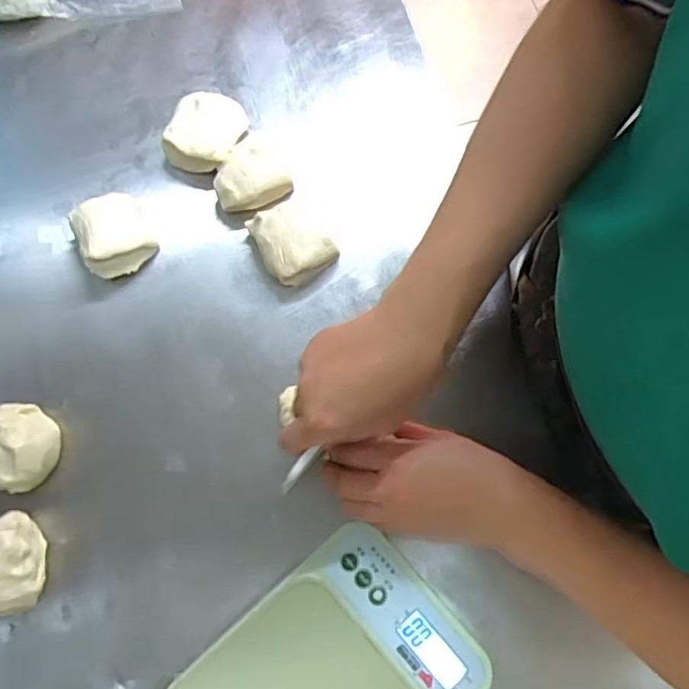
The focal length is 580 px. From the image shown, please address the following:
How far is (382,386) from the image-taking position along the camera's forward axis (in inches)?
13.49

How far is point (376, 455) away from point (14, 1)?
554mm

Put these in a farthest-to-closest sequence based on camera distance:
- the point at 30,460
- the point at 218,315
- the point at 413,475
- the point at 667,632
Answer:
the point at 218,315 → the point at 30,460 → the point at 413,475 → the point at 667,632

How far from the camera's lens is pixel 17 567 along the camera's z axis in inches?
16.23

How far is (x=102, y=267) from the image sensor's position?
0.478 m

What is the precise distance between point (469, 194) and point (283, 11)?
14.62 inches

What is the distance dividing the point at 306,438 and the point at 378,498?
71mm

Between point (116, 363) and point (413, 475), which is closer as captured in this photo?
point (413, 475)

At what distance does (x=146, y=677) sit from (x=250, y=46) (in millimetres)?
554

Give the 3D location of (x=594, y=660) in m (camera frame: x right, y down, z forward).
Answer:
(0.182, 0.229, 0.421)

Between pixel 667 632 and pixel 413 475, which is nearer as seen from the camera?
pixel 667 632

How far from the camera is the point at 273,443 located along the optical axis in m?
0.465

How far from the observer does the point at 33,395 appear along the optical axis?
1.586 feet

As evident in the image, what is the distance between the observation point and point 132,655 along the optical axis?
42.6 centimetres

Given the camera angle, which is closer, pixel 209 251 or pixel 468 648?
pixel 468 648

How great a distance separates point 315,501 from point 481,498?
0.145 meters

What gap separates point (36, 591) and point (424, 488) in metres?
0.289

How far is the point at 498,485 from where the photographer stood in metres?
0.367

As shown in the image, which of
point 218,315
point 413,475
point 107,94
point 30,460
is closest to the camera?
point 413,475

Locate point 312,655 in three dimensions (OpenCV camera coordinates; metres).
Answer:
(-0.022, 0.213, 0.397)

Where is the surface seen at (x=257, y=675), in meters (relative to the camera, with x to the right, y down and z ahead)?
(-0.059, 0.223, 0.389)

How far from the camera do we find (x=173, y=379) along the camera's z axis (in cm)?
46.9

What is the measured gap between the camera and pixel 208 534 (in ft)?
1.480
